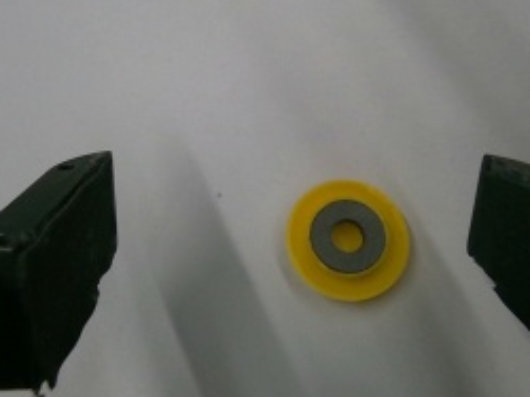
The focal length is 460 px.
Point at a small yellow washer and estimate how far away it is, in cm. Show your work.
Pixel: (355, 285)
Endpoints: (287, 240), (408, 240)
Apparent size = 408 - 287 = 121 px
Physical size: about 3.0 cm
Distance = focal length * physical size / apparent size = 460 * 3.0 / 121 = 11.4 cm
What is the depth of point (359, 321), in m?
0.110
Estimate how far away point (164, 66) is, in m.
0.145
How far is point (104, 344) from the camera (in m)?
0.113
